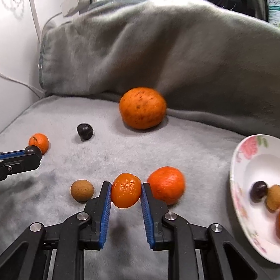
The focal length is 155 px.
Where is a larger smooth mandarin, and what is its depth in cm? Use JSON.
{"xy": [167, 184], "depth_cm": 13.6}
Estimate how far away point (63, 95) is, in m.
0.378
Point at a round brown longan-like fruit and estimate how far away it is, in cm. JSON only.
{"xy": [82, 190], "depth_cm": 15.8}
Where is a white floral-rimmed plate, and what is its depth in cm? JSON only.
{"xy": [246, 165], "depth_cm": 14.5}
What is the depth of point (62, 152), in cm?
22.7
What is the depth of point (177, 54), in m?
0.195
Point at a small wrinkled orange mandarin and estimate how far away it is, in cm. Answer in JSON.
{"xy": [126, 193], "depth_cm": 11.2}
